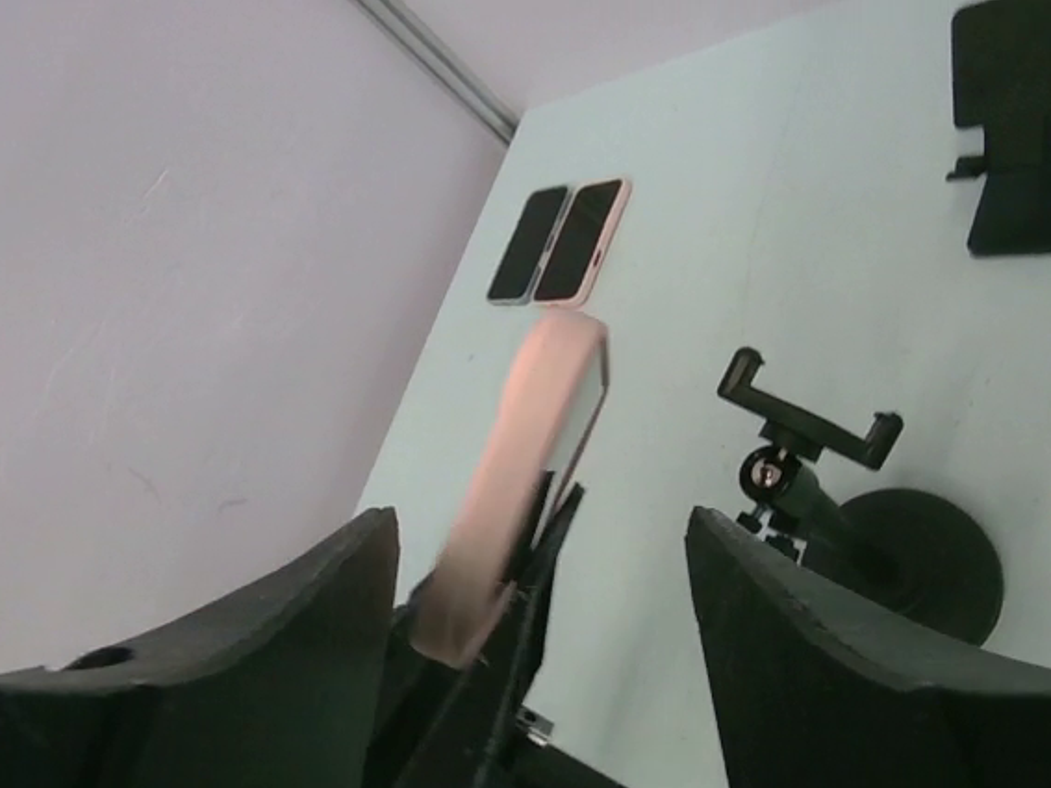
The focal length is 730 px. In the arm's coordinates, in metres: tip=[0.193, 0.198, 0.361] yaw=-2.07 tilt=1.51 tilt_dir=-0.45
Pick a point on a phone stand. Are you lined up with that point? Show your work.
Phone stand: pixel (814, 444)
Where the gripper would land if it went straight down: (1007, 766)
Gap right in the picture ≈ 0.005 m, after correcting for the viewing angle (in raw pixels, the point is left of the landing spot)
Gap up in the picture ≈ 0.102 m
Picture right, in the arm's axes = (cos(yaw), sin(yaw)) = (cos(-2.07), sin(-2.07)) = (-0.479, -0.878)
Picture up, in the arm's axes = (-sin(yaw), cos(yaw)) = (0.878, -0.479)
Move = gap right × picture right + gap up × picture up = 0.005 × (-0.479, -0.878) + 0.102 × (0.878, -0.479) = (0.087, -0.053) m
Target = tip + move = (0.193, 0.198) + (0.087, -0.053) = (0.280, 0.145) m
Distance to move = √(0.087² + (-0.053)²) = 0.102 m
Lined up (within 0.02 m)? 0.102 ≥ 0.02, so no
